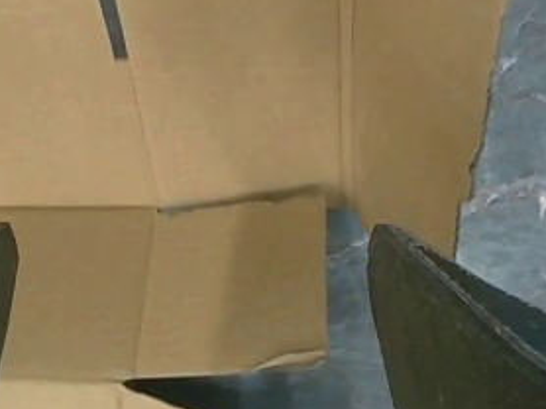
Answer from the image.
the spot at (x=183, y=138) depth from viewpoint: 235 mm
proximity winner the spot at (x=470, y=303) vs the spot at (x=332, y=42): the spot at (x=470, y=303)
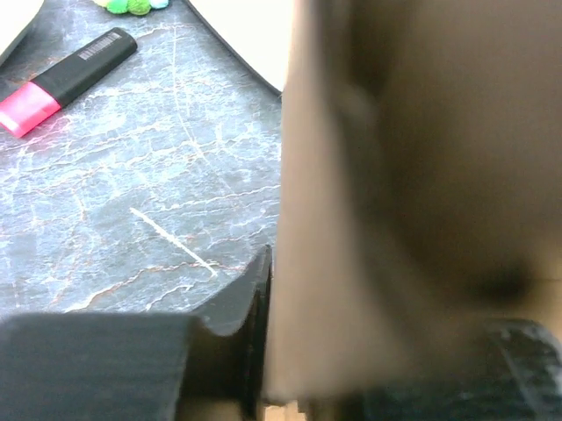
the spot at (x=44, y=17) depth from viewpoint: 268 mm
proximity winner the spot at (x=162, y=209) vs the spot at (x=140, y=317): the spot at (x=140, y=317)
